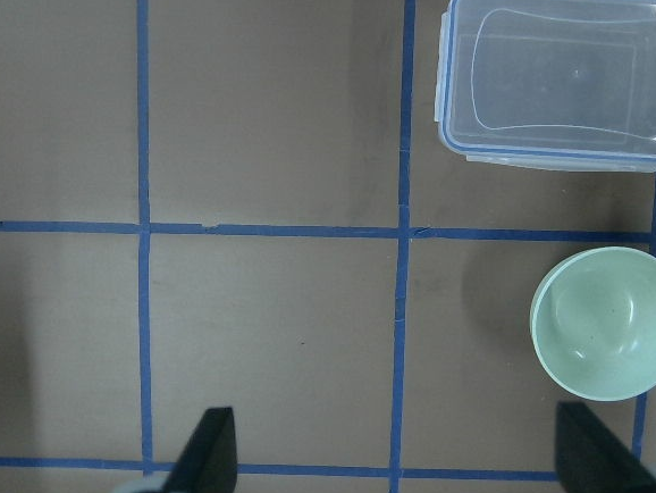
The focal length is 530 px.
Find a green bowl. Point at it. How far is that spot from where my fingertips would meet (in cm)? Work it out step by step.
Where the fingertips would meet: at (391, 416), depth ≈ 16.0 cm
Green bowl: at (608, 311), depth ≈ 49.8 cm
Ahead = object depth - fingertip depth = 49.8 - 16.0 = 33.8 cm
Right of the fingertips ≈ 23.0 cm
Down from the fingertips ≈ 2.3 cm
Straight-line distance = √(ahead² + right² + down²) = √(33.8² + 23.0² + 2.3²) = 40.9 cm
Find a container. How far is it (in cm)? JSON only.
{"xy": [561, 77], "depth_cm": 41.8}
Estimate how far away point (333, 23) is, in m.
0.479
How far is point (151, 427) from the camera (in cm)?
52.1
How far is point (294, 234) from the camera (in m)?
0.500
